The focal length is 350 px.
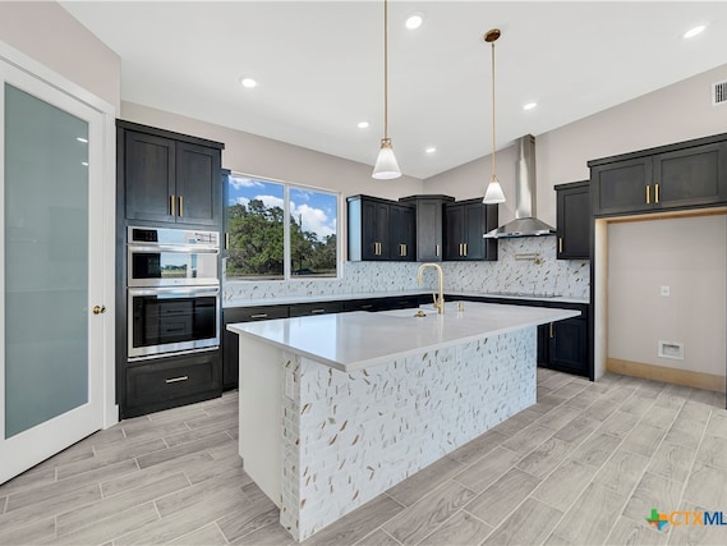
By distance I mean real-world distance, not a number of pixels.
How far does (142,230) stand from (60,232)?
578mm

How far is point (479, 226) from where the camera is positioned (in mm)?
5603

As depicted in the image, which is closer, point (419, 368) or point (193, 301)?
point (419, 368)

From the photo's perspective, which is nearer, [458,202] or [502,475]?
[502,475]

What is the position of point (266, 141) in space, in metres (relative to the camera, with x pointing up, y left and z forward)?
(1.73, 1.29, 4.51)

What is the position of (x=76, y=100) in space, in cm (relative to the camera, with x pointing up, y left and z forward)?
(128, 214, 247)

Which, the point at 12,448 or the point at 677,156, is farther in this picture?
the point at 677,156

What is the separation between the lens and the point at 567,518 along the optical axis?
6.09 ft

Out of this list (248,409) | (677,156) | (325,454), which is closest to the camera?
(325,454)

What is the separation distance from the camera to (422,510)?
188cm

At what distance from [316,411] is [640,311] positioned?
14.7 ft

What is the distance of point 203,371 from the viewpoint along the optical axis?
3272 millimetres

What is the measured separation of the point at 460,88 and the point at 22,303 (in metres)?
4.28

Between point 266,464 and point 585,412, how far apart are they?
290 cm

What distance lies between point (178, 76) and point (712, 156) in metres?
5.02

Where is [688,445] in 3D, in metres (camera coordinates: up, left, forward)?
(-1.26, -2.36, 2.66)

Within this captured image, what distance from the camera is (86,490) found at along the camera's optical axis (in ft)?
6.33

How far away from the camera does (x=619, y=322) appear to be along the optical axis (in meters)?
4.56

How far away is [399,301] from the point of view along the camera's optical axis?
5.36 metres

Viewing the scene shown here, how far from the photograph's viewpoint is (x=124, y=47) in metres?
2.73

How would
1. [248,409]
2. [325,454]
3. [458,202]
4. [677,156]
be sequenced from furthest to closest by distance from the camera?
[458,202] → [677,156] → [248,409] → [325,454]

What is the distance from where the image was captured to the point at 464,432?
263 centimetres

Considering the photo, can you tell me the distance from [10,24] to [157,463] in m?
2.87
